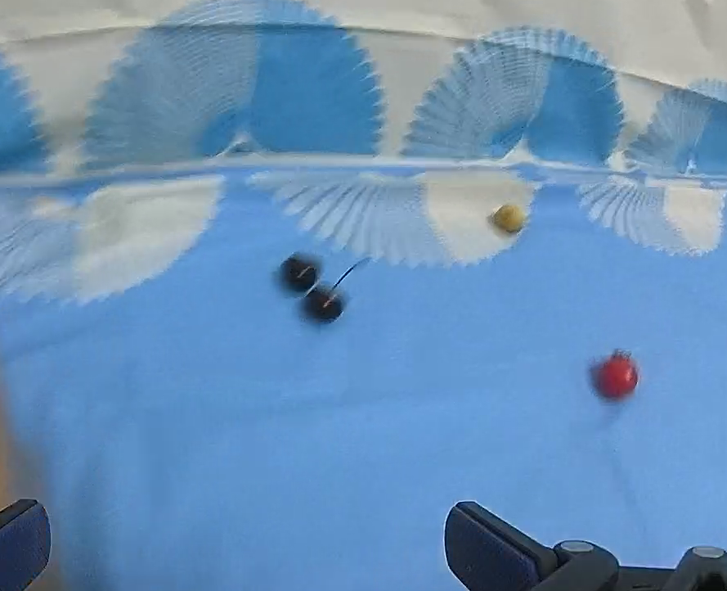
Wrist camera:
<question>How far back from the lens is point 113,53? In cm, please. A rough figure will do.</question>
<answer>44 centimeters.</answer>
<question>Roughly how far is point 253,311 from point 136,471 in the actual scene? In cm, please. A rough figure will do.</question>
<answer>15 centimeters.</answer>
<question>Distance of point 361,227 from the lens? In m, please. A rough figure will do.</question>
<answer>0.52 meters.</answer>
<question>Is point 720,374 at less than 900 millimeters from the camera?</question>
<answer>Yep.</answer>
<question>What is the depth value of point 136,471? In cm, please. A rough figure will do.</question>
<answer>33 centimeters.</answer>
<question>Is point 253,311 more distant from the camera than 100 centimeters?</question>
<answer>Nope.</answer>
